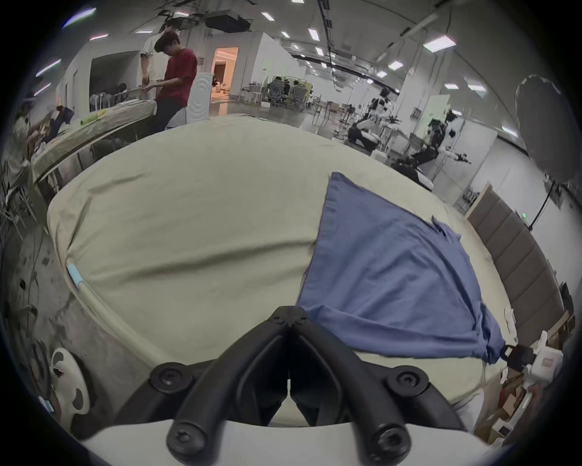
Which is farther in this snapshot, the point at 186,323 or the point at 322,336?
the point at 186,323

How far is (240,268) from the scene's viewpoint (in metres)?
0.21

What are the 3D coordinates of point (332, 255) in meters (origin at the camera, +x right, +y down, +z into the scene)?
(0.066, 0.034, 0.264)

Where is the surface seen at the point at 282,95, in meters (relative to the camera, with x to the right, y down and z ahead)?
(-0.338, -5.171, 5.061)

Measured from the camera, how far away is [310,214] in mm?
324

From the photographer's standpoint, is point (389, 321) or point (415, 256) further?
point (415, 256)

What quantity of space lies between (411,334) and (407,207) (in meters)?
0.48

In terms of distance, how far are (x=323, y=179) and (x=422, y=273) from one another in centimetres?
34.5

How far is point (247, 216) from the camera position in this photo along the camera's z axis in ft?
0.91

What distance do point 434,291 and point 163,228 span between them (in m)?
0.50

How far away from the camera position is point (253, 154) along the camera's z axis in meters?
0.47

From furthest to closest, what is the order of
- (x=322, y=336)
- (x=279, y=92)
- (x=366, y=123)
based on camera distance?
1. (x=279, y=92)
2. (x=366, y=123)
3. (x=322, y=336)

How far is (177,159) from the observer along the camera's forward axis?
36.8cm

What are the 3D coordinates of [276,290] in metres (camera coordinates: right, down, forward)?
(-0.018, 0.070, 0.204)

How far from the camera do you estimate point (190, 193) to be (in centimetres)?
28.4

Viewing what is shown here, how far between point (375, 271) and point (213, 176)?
14.78 inches

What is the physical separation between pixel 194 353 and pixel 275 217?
0.23 metres

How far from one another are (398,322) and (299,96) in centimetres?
724.6

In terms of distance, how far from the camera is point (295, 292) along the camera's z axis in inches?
8.23

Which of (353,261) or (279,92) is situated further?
(279,92)

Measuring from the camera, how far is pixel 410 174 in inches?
80.44

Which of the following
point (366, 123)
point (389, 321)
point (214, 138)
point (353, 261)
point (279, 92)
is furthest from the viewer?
point (279, 92)

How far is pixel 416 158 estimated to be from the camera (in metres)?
2.01
